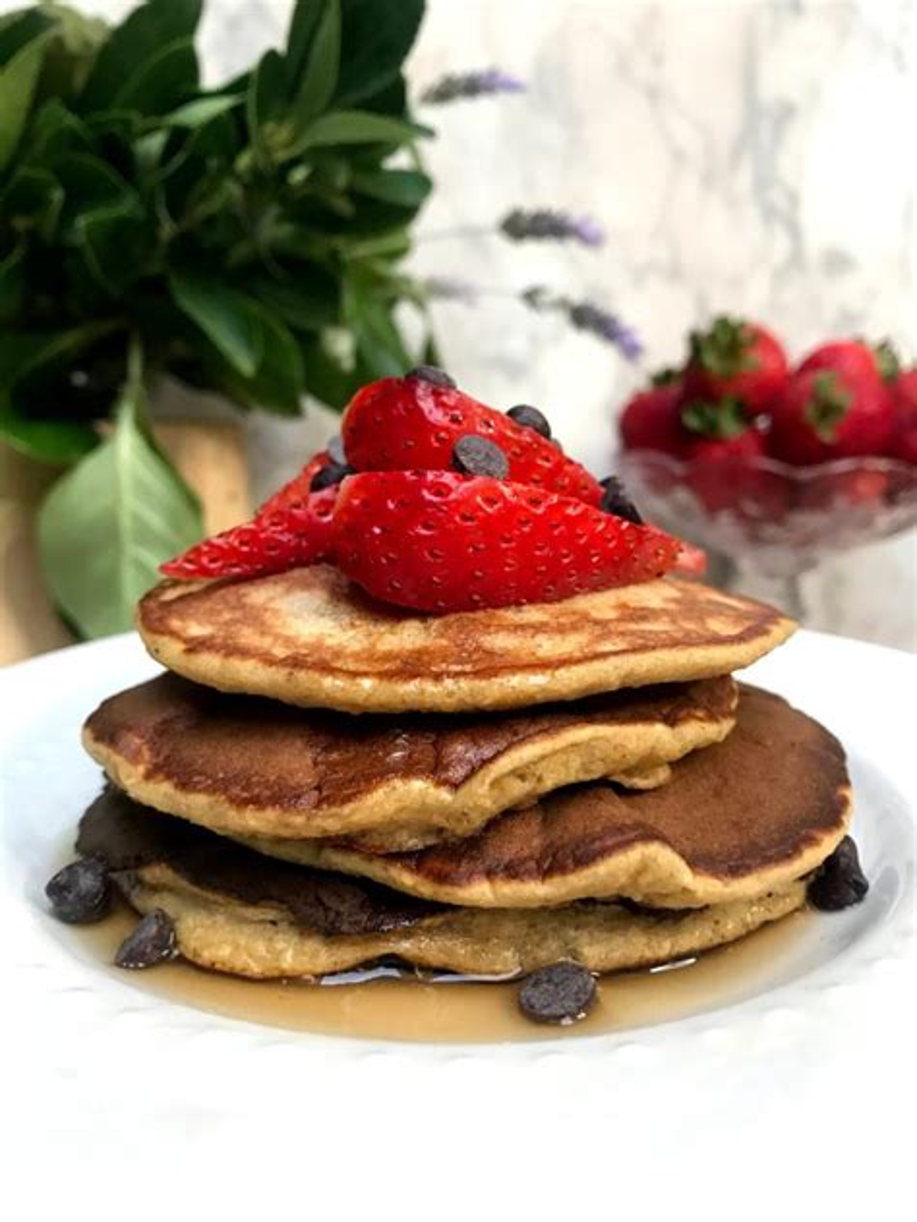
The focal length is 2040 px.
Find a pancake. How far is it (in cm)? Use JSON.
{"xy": [374, 919], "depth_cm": 26.5}
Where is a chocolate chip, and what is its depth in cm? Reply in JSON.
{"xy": [558, 992], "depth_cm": 25.7}
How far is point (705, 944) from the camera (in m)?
0.273
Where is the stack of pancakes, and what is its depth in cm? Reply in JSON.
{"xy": [455, 782], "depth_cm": 25.2}
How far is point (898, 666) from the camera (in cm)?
35.1
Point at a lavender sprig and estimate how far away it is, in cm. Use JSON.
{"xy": [587, 320], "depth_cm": 47.7}
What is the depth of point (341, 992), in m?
0.264
